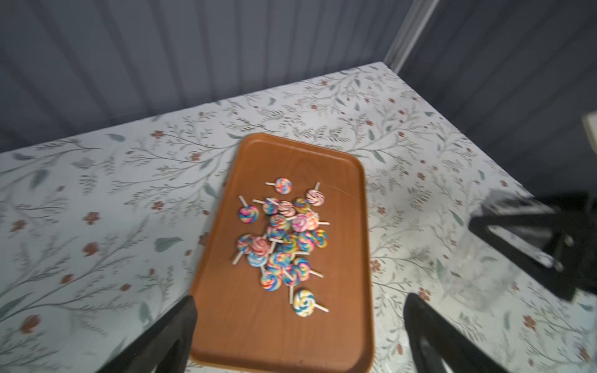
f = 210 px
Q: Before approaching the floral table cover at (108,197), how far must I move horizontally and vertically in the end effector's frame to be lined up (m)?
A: The gripper should go 0.257 metres left and 0.053 metres down.
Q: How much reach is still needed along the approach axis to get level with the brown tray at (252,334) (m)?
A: Around 0.077 metres to go.
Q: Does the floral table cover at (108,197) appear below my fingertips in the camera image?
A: No.
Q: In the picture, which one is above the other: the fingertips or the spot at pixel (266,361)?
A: In the picture, the fingertips are above the spot at pixel (266,361).
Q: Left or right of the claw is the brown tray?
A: My answer: left.
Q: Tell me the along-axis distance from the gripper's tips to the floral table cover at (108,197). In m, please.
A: 0.184 metres forward.
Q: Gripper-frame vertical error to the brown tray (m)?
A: You need 0.159 metres down.
